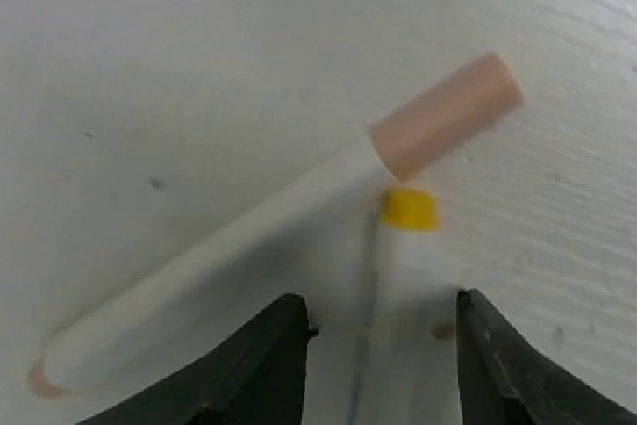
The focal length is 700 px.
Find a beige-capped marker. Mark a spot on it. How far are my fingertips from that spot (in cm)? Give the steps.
Where the fingertips would meet: pixel (381, 307), depth ≈ 14.9 cm
Beige-capped marker: pixel (462, 106), depth ≈ 14.3 cm
Forward = object depth - fingertip depth = 14.3 - 14.9 = -0.6 cm
Right of the fingertips ≈ 1.7 cm
Down from the fingertips ≈ -4.2 cm
Distance = sqrt(forward^2 + right^2 + down^2) = sqrt((-0.6)^2 + 1.7^2 + (-4.2)^2) = 4.6 cm
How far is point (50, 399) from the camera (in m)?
0.162
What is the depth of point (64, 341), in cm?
15.8
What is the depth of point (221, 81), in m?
0.146
